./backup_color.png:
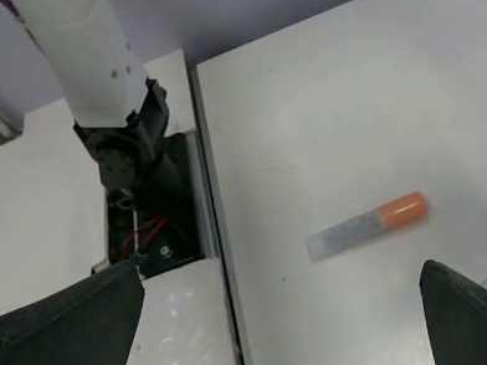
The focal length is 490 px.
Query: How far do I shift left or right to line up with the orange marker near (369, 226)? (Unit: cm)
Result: Right: 7.0 cm.
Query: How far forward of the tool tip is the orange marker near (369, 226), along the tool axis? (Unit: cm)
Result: Roughly 20.2 cm.
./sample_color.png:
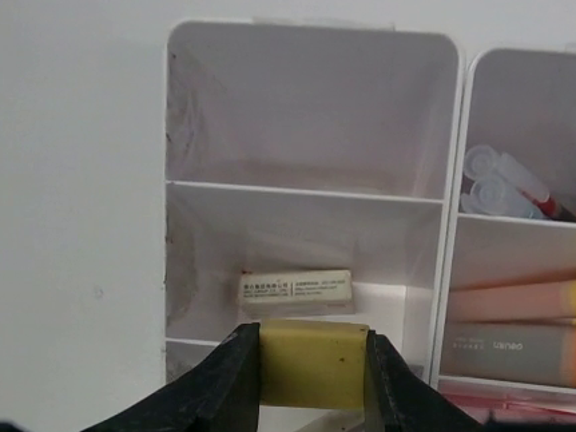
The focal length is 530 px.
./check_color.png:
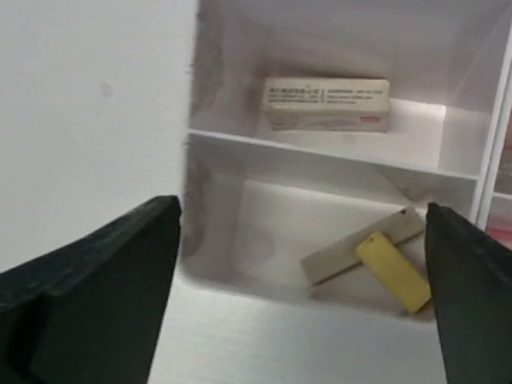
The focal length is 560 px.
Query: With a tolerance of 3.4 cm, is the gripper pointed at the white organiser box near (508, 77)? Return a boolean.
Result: False
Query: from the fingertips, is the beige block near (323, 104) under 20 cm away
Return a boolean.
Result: True
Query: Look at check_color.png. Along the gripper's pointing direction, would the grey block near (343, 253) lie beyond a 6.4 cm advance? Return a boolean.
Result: False
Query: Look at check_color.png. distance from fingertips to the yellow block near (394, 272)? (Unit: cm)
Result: Roughly 10.1 cm.
